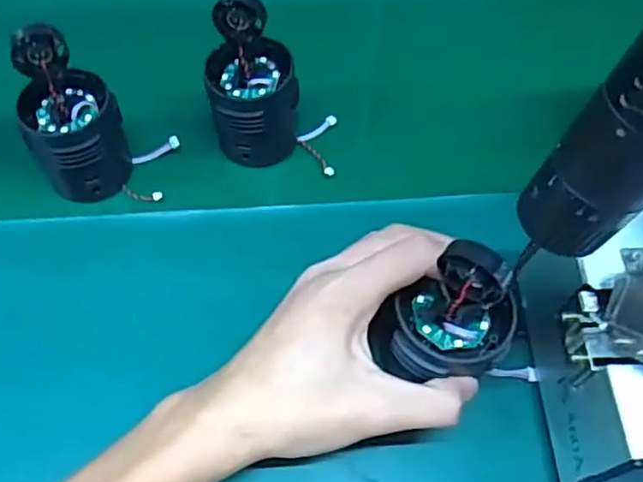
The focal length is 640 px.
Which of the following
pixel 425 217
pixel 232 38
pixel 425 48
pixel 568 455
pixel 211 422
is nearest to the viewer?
pixel 211 422

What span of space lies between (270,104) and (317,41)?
1.828 feet

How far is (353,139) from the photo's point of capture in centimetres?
94.9

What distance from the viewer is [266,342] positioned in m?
0.29

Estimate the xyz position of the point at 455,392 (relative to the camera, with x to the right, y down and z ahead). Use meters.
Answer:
(0.059, 0.067, 0.293)

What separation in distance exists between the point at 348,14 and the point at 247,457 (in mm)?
723

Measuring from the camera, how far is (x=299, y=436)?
28.6cm

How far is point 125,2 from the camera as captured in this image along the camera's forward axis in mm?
855

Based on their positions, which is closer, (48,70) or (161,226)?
(48,70)

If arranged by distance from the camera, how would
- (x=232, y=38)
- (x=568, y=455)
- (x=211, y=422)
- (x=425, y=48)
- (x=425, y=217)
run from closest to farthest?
1. (x=211, y=422)
2. (x=568, y=455)
3. (x=232, y=38)
4. (x=425, y=217)
5. (x=425, y=48)

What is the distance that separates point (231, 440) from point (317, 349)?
55 mm

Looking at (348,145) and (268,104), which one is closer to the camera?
(268,104)

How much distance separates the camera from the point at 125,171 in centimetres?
40.7

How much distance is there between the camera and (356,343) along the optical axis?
0.967 ft

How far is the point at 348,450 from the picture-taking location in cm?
33.1

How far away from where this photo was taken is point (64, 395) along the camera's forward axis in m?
0.34

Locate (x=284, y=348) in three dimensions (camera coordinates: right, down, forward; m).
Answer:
(-0.017, 0.048, 0.289)

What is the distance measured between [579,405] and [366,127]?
0.68m

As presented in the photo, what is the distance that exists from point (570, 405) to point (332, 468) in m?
0.12

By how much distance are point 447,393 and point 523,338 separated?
0.294 feet

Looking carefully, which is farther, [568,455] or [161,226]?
[161,226]

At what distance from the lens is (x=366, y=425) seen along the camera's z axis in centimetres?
28.9

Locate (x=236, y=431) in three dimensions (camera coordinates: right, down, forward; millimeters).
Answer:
(-38, 84, 280)
